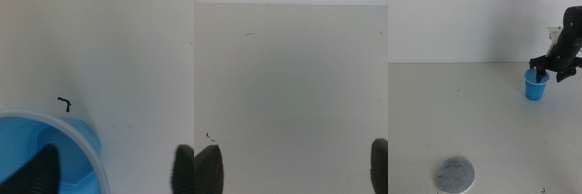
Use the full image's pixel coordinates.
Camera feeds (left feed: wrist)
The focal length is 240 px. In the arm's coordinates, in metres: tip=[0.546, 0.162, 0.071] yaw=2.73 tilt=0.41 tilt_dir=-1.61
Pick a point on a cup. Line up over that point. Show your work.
Cup: pixel (17, 153)
Going straight down, the gripper lands at: (125, 142)
Gap right in the image ≈ -0.068 m
Gap up in the image ≈ -0.006 m
Image right, in the arm's axes = (cos(yaw), sin(yaw)) = (cos(2.73), sin(2.73)) = (-0.916, 0.400)
Image up, in the arm's axes = (-sin(yaw), cos(yaw)) = (-0.400, -0.916)
Move = gap right · image right + gap up · image up = -0.068 · (-0.916, 0.400) + (-0.006) · (-0.400, -0.916) = (0.065, -0.022) m
Goal = tip + move = (0.546, 0.162) + (0.065, -0.022) = (0.611, 0.140) m
Distance to move = √(0.065² + (-0.022)²) = 0.069 m
Already lined up (within 0.02 m)? 0.069 ≥ 0.02, so no
